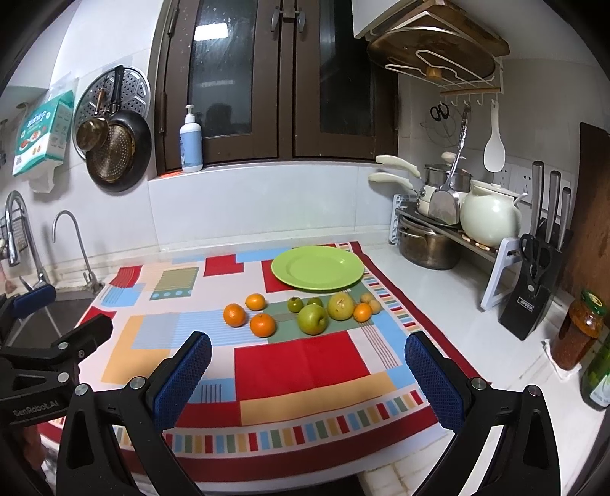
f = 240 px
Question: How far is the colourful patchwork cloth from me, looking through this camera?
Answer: The colourful patchwork cloth lies at roughly 25.9 cm from the camera.

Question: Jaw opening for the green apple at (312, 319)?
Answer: From the image, the width of the green apple at (312, 319) is estimated at 5.0 cm.

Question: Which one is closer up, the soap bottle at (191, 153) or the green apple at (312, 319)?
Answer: Of the soap bottle at (191, 153) and the green apple at (312, 319), the one in front from the camera's view is the green apple.

